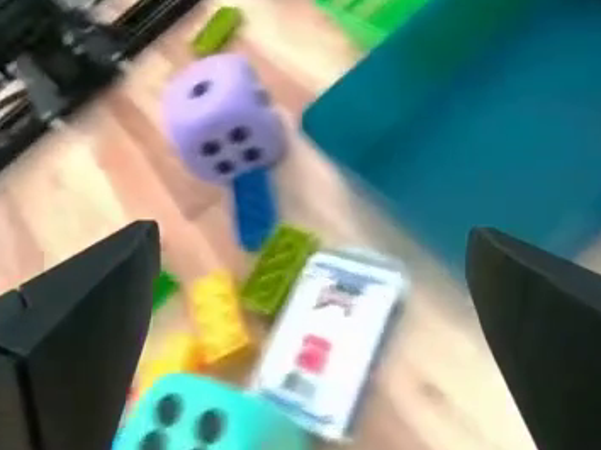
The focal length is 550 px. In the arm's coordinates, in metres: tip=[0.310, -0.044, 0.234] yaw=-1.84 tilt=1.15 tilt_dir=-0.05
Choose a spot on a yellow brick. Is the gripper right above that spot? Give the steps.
Yellow brick: at (213, 315)
Where the gripper would land: below the image
Offset right in the image ≈ -0.163 m
Offset up in the image ≈ 0.117 m
Image right, in the arm's axes = (cos(yaw), sin(yaw)) = (cos(-1.84), sin(-1.84)) = (-0.266, -0.964)
Image up, in the arm's axes = (-sin(yaw), cos(yaw)) = (0.964, -0.266)
Move = offset right × image right + offset up × image up = -0.163 × (-0.266, -0.964) + 0.117 × (0.964, -0.266) = (0.156, 0.126) m
Target = tip + move = (0.310, -0.044) + (0.156, 0.126) = (0.466, 0.082) m
Length of the move = √(0.156² + 0.126²) = 0.201 m
Lined up (within 0.02 m)? 0.201 ≥ 0.02, so no
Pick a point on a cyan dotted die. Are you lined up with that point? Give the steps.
Cyan dotted die: at (177, 420)
Where the gripper would land: below the image
Offset right in the image ≈ -0.144 m
Offset up in the image ≈ 0.030 m
Image right, in the arm's axes = (cos(yaw), sin(yaw)) = (cos(-1.84), sin(-1.84)) = (-0.266, -0.964)
Image up, in the arm's axes = (-sin(yaw), cos(yaw)) = (0.964, -0.266)
Move = offset right × image right + offset up × image up = -0.144 × (-0.266, -0.964) + 0.030 × (0.964, -0.266) = (0.067, 0.131) m
Target = tip + move = (0.310, -0.044) + (0.067, 0.131) = (0.377, 0.087) m
Length of the move = √(0.067² + 0.131²) = 0.147 m
Lined up (within 0.02 m)? 0.147 ≥ 0.02, so no
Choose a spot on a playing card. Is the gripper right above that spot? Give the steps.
Playing card: at (325, 328)
Where the gripper would land: below the image
Offset right in the image ≈ -0.081 m
Offset up in the image ≈ 0.092 m
Image right, in the arm's axes = (cos(yaw), sin(yaw)) = (cos(-1.84), sin(-1.84)) = (-0.266, -0.964)
Image up, in the arm's axes = (-sin(yaw), cos(yaw)) = (0.964, -0.266)
Move = offset right × image right + offset up × image up = -0.081 × (-0.266, -0.964) + 0.092 × (0.964, -0.266) = (0.110, 0.054) m
Target = tip + move = (0.310, -0.044) + (0.110, 0.054) = (0.420, 0.010) m
Length of the move = √(0.110² + 0.054²) = 0.123 m
Lined up (within 0.02 m)? 0.123 ≥ 0.02, so no
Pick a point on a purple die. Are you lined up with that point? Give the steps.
Purple die: at (219, 126)
Where the gripper would land: below the image
Offset right in the image ≈ -0.133 m
Offset up in the image ≈ 0.241 m
Image right, in the arm's axes = (cos(yaw), sin(yaw)) = (cos(-1.84), sin(-1.84)) = (-0.266, -0.964)
Image up, in the arm's axes = (-sin(yaw), cos(yaw)) = (0.964, -0.266)
Move = offset right × image right + offset up × image up = -0.133 × (-0.266, -0.964) + 0.241 × (0.964, -0.266) = (0.268, 0.064) m
Target = tip + move = (0.310, -0.044) + (0.268, 0.064) = (0.578, 0.020) m
Length of the move = √(0.268² + 0.064²) = 0.276 m
Lined up (within 0.02 m)? 0.276 ≥ 0.02, so no
